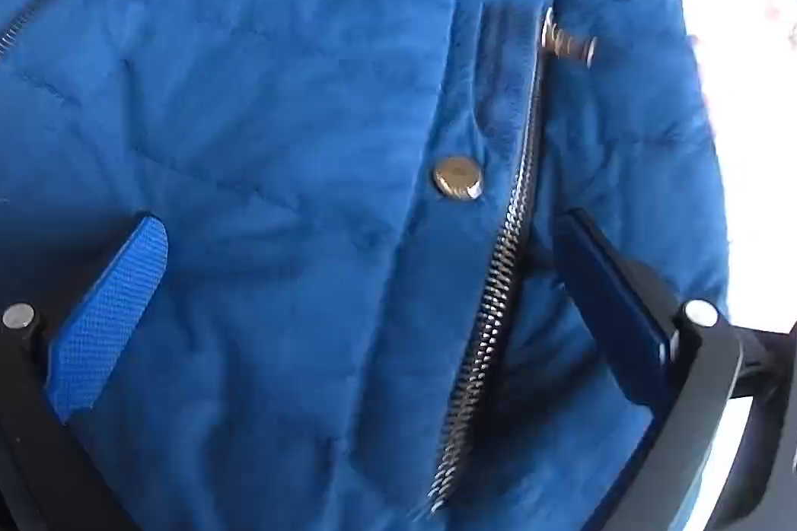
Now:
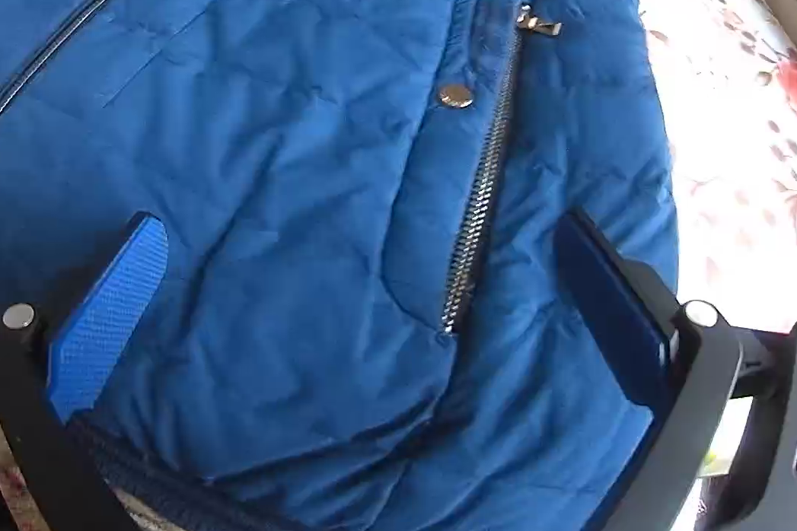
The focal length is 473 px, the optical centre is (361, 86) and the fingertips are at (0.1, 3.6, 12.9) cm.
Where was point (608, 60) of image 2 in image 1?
[659, 100]
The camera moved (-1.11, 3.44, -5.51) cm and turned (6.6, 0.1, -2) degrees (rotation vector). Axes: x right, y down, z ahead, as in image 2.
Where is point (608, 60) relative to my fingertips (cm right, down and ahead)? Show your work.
Match in image 1: (659, 100)
Lens distortion: noticeable, but triangulation still works here
Corrected for the turn = (659, 100) rotated by (-6.6, -0.1, 2) degrees = (660, 165)
Disparity in y = 165 − 60 = 105 px
Pixels from centre = 165 − 86 = 79 px
Depth = (focal length × move down − pixels from centre × move ahead) / disparity = (473 × 3.44 − 79 × (-5.51)) / 105 = (1627.12 − (-435.29)) / 105 = 2062.41 / 105 = 19.6 cm
Right of the camera ≈ 11.4 cm
Down from the camera ≈ -1.2 cm
Offset = (right, down, depth) − fingertips = (11.4, -1.2, 19.6) − (0.1, 3.6, 12.9) = (11.3, -4.8, 6.7) cm
Is that point where the fingertips would close? no
